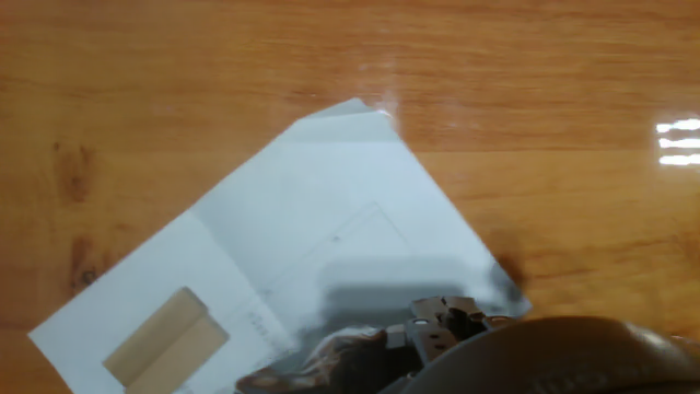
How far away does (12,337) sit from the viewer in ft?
1.191

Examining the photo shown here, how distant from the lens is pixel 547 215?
36.5 cm

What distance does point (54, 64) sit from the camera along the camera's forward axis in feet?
1.200

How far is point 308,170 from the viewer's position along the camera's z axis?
361mm

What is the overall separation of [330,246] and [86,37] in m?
0.236

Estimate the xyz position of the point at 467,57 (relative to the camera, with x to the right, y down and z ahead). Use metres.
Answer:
(0.081, -0.105, 0.365)

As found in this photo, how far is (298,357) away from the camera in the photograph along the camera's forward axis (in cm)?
36.0

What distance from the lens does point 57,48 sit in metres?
0.366

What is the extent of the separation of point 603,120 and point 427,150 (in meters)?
0.131

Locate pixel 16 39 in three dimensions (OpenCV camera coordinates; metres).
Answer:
(-0.252, -0.119, 0.366)

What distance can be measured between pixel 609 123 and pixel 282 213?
0.817ft

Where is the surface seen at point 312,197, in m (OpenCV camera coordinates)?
(-0.033, -0.002, 0.361)

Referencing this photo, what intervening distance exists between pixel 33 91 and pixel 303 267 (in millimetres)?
238

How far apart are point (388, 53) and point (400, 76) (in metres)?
0.019

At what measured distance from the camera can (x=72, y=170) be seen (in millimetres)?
365

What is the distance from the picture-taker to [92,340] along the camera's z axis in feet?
1.179

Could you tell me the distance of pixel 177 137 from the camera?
36.5 centimetres

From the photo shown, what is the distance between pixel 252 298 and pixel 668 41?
36.0cm
